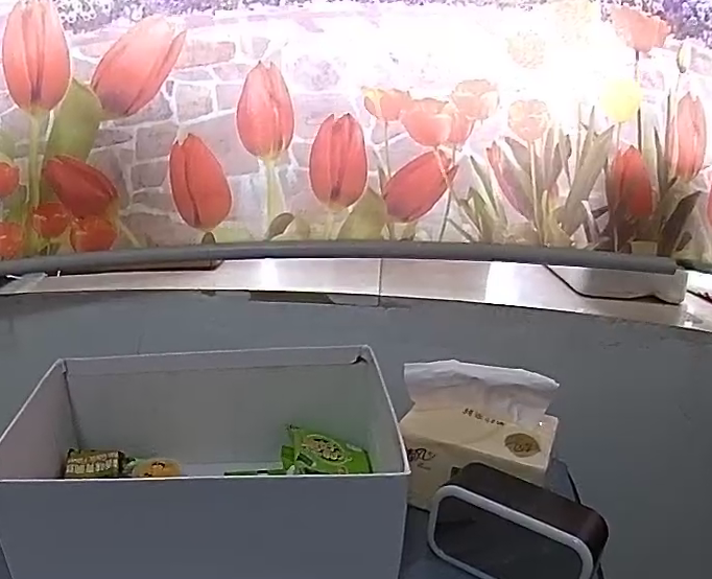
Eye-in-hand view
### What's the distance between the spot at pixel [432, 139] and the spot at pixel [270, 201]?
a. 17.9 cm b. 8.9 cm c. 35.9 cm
a

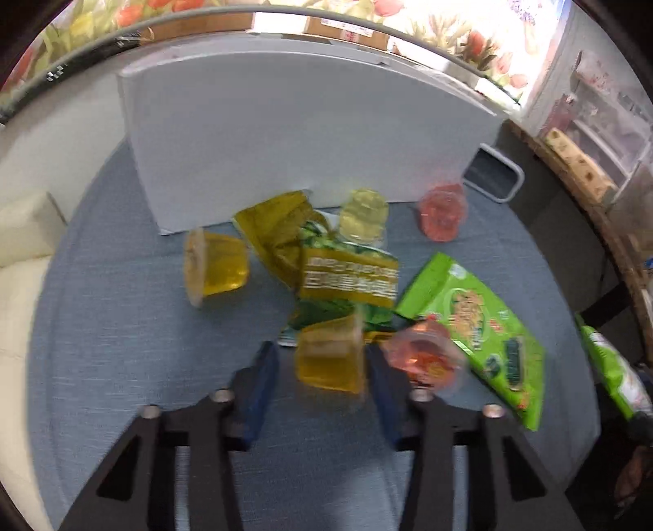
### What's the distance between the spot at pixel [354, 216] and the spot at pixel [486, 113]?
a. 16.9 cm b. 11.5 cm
a

